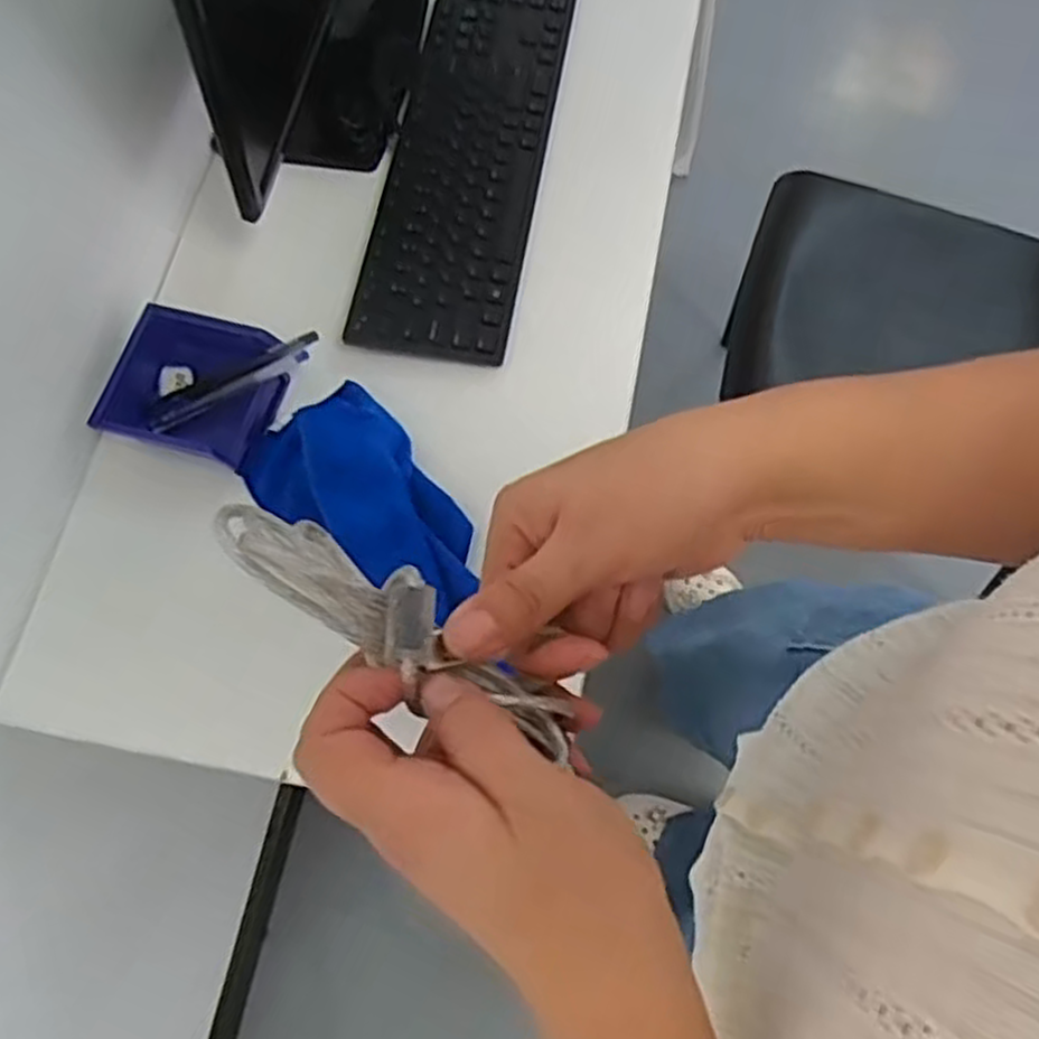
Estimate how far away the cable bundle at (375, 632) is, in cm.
28.0
